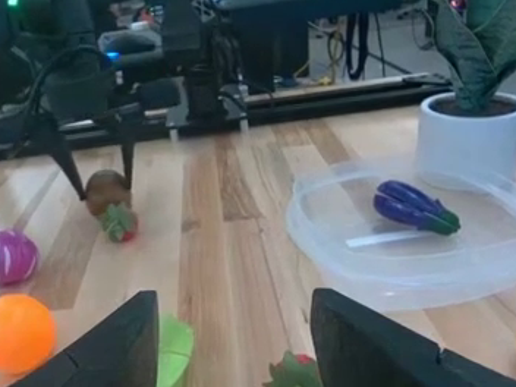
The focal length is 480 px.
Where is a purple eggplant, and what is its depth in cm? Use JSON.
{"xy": [405, 205], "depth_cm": 40.1}
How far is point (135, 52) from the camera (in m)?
1.074
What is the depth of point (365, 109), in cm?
72.8
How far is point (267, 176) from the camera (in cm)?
56.3
